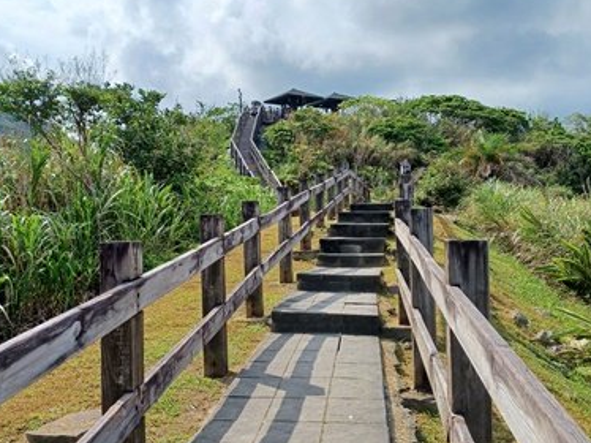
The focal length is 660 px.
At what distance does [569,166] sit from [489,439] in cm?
2714

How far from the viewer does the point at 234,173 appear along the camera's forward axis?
2124 cm

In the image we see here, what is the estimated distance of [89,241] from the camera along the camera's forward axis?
6.35m

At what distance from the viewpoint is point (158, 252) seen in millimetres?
8199

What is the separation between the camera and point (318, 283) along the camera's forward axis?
7.37m

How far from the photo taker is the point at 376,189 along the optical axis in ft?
73.1

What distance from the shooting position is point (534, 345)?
6365 mm

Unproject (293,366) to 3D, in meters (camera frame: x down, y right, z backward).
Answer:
(1.06, -0.02, -4.82)

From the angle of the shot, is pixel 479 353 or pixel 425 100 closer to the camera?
pixel 479 353

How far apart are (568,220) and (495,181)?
8809 mm

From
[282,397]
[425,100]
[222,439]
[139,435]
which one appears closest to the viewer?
[139,435]

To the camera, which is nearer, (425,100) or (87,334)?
(87,334)

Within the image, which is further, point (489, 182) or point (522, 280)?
point (489, 182)

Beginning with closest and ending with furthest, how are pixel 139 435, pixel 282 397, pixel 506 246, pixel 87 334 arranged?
1. pixel 87 334
2. pixel 139 435
3. pixel 282 397
4. pixel 506 246

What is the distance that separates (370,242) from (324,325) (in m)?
3.77

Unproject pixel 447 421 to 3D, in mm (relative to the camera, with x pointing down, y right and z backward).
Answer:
(788, 598, -2635)

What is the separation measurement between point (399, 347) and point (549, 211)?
7.93 metres

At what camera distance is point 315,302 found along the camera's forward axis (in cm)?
643

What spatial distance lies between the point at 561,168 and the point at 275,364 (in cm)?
2475

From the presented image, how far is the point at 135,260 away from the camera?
2859 mm

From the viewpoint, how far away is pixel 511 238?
12.6 m

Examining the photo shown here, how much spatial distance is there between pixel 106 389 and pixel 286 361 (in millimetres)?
2361

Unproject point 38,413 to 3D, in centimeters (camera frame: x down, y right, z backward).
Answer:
(118, -158, -395)
